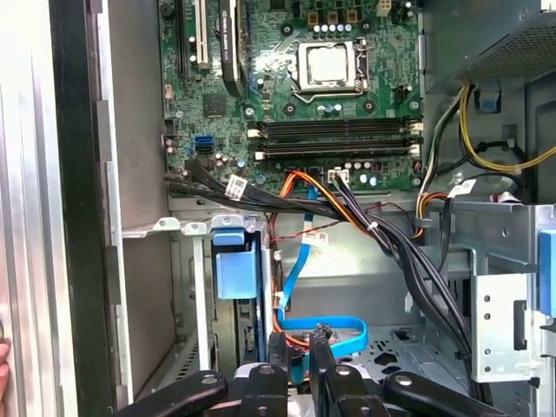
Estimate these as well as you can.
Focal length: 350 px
Prompt: Looking from the camera, how much further away is the spot at pixel <279, 60> than the spot at pixel <554, 328> (inches)?
Response: ~5 inches

Prompt: How far is the spot at pixel <307, 261> from where the picture was taken (inches)?
Response: ~14 inches

Prompt: camera to the spot at pixel <25, 35> distance pls
I need it in inches.
Response: ~13 inches

Prompt: Estimate the distance from the camera to the spot at pixel <529, 288>. I need it in inches.
Response: ~7 inches

Prompt: how far away is the spot at pixel <148, 72> from the camera in this shot
I need it in inches.
Response: ~12 inches

Prompt: is the spot at pixel <498, 283> closer than 4 inches to the camera
Response: no

